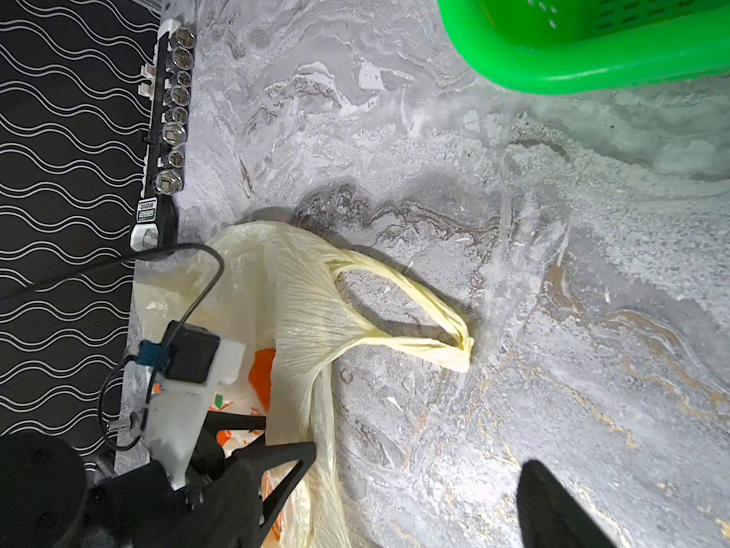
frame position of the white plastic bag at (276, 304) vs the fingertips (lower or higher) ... Higher
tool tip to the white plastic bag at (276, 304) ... 0.285 m
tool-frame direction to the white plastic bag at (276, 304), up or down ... Down
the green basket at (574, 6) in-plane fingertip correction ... Right 0.103 m / up 0.111 m
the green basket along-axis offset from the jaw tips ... 0.196 m
